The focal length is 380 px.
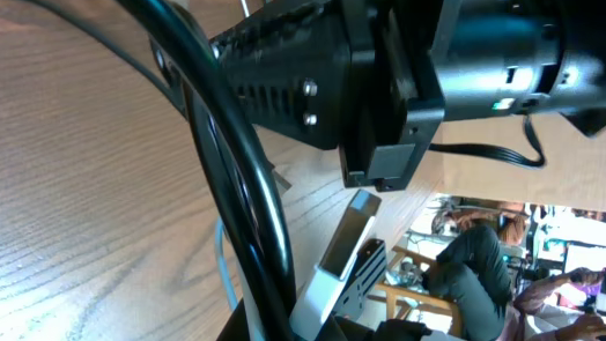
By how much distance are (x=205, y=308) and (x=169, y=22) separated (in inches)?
13.86

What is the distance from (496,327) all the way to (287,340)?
6.599 ft

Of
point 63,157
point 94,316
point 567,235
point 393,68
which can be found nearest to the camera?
point 393,68

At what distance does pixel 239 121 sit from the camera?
0.222 ft

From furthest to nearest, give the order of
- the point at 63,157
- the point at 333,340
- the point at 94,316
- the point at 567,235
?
1. the point at 567,235
2. the point at 94,316
3. the point at 63,157
4. the point at 333,340

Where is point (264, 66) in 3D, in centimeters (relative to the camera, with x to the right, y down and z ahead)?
(-1.5, -4.1, 14.8)

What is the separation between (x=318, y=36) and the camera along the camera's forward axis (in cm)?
14.2

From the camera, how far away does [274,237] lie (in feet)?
0.236

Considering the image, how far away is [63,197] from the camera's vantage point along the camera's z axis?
0.829 ft

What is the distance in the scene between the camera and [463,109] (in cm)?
16.1

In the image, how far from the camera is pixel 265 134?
1.350 ft

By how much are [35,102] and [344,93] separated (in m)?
0.210

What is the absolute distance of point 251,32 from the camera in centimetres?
15.5

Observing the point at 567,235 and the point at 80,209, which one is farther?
the point at 567,235

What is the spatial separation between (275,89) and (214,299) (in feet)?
0.946

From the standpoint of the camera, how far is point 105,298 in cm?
28.3

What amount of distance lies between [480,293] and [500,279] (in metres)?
0.162

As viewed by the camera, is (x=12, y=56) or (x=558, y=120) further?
(x=558, y=120)

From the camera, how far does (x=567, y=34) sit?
0.151m

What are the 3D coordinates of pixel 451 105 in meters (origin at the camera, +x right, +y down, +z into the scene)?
(0.061, -0.027, 0.160)

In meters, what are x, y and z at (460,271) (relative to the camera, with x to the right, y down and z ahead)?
(0.726, 0.465, 1.746)

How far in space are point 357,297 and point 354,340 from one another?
0.437 feet

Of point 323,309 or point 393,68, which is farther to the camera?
point 393,68
